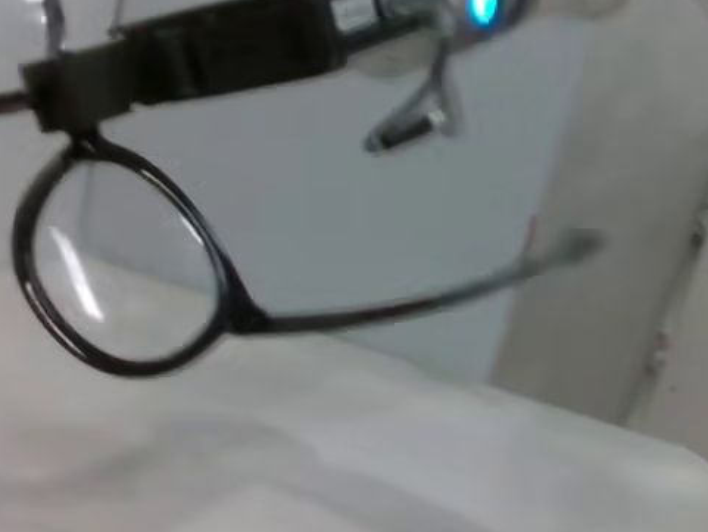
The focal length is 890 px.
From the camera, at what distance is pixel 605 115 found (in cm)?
170.4

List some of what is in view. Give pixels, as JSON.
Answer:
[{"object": "glasses", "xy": [131, 279]}]

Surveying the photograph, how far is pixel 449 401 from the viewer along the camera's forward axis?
713 millimetres

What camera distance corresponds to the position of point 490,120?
2.463 feet

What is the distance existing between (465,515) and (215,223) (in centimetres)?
39.4

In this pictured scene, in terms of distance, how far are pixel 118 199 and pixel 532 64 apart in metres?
0.382

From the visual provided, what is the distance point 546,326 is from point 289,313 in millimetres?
1032

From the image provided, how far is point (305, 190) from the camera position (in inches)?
31.01

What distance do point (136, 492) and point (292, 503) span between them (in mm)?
82

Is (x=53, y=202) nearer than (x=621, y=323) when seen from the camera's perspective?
Yes

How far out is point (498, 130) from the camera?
0.752 meters

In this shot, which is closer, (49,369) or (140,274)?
(49,369)

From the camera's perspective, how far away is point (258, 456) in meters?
0.522

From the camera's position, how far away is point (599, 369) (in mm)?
1793

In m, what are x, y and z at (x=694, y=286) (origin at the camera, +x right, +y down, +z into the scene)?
(0.665, 0.040, 1.742)

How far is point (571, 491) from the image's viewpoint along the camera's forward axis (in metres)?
0.594

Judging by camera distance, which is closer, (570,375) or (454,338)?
(454,338)

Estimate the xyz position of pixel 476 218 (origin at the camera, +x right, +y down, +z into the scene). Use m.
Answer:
(0.105, -0.041, 0.768)
